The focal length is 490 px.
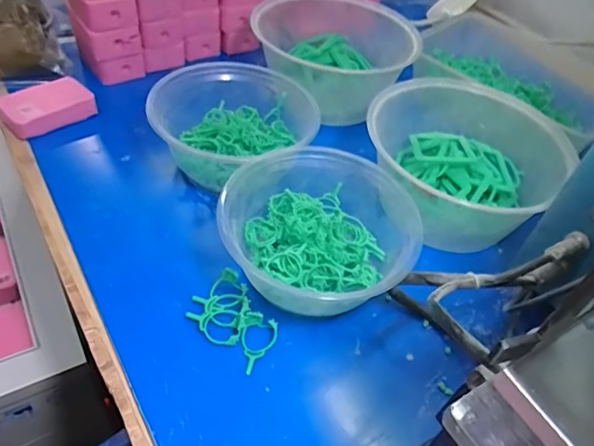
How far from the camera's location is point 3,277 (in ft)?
1.765

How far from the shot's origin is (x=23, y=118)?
0.435m

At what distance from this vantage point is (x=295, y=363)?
12.63 inches

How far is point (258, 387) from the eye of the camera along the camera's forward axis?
0.305 m

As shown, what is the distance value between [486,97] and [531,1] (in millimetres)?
471

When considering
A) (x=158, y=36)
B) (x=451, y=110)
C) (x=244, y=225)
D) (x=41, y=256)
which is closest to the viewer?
(x=244, y=225)

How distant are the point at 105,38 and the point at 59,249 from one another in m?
0.225

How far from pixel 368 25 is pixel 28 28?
14.59 inches

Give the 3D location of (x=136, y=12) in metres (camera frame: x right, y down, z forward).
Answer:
(-0.152, -0.199, 0.478)

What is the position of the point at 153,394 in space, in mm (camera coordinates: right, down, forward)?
(-85, 102, 296)

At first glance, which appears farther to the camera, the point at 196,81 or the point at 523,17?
the point at 523,17

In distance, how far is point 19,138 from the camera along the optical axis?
434 millimetres

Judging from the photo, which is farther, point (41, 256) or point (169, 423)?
point (41, 256)

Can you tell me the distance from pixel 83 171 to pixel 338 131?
0.243m

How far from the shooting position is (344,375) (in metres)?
0.319

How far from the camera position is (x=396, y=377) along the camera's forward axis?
1.051ft

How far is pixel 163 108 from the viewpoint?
411 millimetres

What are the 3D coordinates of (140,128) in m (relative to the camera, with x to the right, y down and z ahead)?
(-0.145, -0.088, 0.469)

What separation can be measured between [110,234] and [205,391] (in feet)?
0.477

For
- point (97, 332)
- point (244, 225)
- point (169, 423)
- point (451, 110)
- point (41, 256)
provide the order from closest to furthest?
point (169, 423) → point (97, 332) → point (244, 225) → point (451, 110) → point (41, 256)

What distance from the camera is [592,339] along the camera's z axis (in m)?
0.171

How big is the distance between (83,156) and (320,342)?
0.851ft
